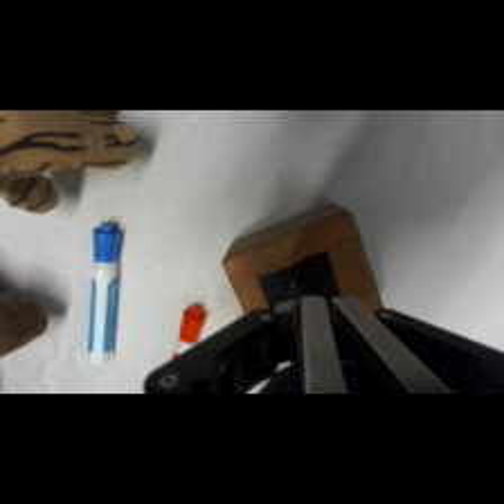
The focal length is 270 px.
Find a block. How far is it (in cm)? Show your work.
Position in the image: (302, 262)
Endpoints: (239, 298), (366, 253)
Span in the image = √((366 - 239)² + (298 - 253)²) = 135 px
True span ≈ 8.5 cm
Depth = focal length × true span / span in the image = 270 × 8.5 / 135 = 17.0 cm
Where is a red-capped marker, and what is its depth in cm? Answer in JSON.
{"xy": [192, 327], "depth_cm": 21.5}
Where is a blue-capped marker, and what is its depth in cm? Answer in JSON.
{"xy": [104, 291], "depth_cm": 21.3}
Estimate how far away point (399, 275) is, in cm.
20.7
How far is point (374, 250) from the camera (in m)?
0.20
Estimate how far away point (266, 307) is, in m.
0.18
